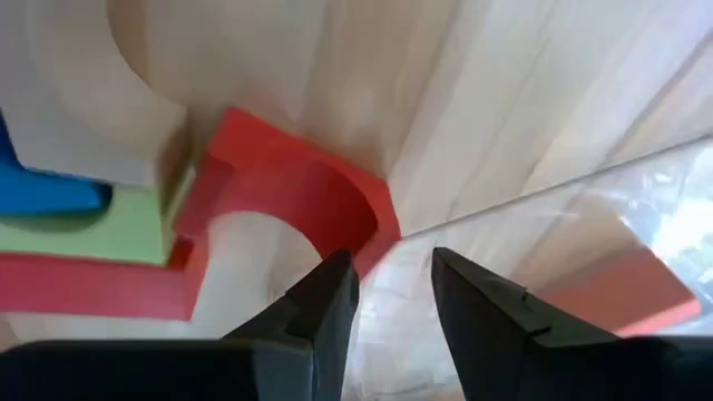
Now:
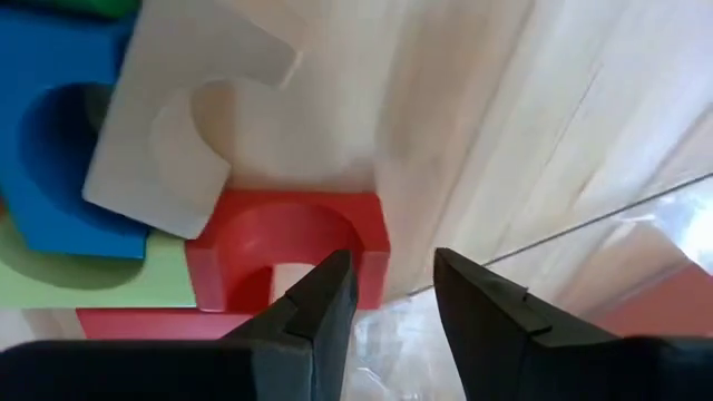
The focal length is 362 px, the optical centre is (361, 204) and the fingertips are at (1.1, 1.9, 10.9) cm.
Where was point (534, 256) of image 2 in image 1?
[489, 223]
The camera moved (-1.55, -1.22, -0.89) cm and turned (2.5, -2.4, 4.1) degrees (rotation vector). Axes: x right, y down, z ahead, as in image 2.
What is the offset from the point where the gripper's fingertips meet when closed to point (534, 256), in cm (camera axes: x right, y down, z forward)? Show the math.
Match in image 1: (489, 223)
Lens distortion: small
Without the rotation = (489, 223) rotated by (-2.5, 2.4, -4.1) degrees = (508, 229)
Disparity in y = 229 - 256 = -27 px
Pixels from centre = 229 - 204 = 25 px
Depth = (focal length · move down - pixels from centre · move ahead) / disparity = (362 · (-1.22) - 25 · (-0.89)) / (-27) = (-441.64 - (-22.25)) / (-27) = -419.39 / (-27) = 15.5 cm
Right of the camera = (x - centre x) · depth / focal length = (534 - 361) · 15.5 / 362 = 7.4 cm
Down from the camera = (y - centre y) · depth / focal length = (256 - 204) · 15.5 / 362 = 2.2 cm
Offset = (right, down, depth) - fingertips = (7.4, 2.2, 15.5) - (1.1, 1.9, 10.9) = (6.3, 0.3, 4.6) cm
If I closed now, would that point be between the fingertips? no
